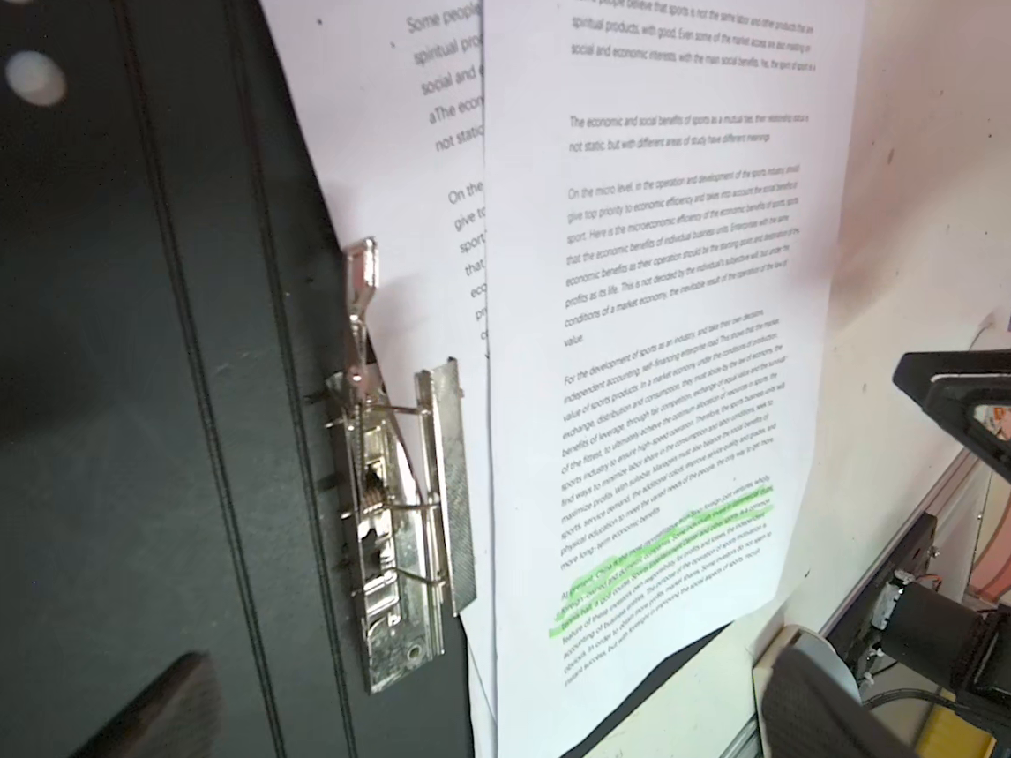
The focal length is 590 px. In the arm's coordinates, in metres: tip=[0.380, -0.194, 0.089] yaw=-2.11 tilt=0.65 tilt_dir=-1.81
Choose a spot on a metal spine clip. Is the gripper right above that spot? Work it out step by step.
Metal spine clip: pixel (389, 514)
Spot straight below the gripper: (300, 499)
Gap right in the picture ~ 0.025 m
Gap up in the picture ~ -0.012 m
Picture right, in the arm's axes = (cos(yaw), sin(yaw)) = (cos(-2.11), sin(-2.11)) = (-0.513, -0.858)
Picture up, in the arm's axes = (-sin(yaw), cos(yaw)) = (0.858, -0.513)
Move = gap right * picture right + gap up * picture up = 0.025 * (-0.513, -0.858) + (-0.012) * (0.858, -0.513) = (-0.023, -0.015) m
Target = tip + move = (0.380, -0.194) + (-0.023, -0.015) = (0.357, -0.209) m
Distance to move = sqrt((-0.023)**2 + (-0.015)**2) = 0.027 m
Lined up (within 0.02 m)? 0.027 >= 0.02, so no
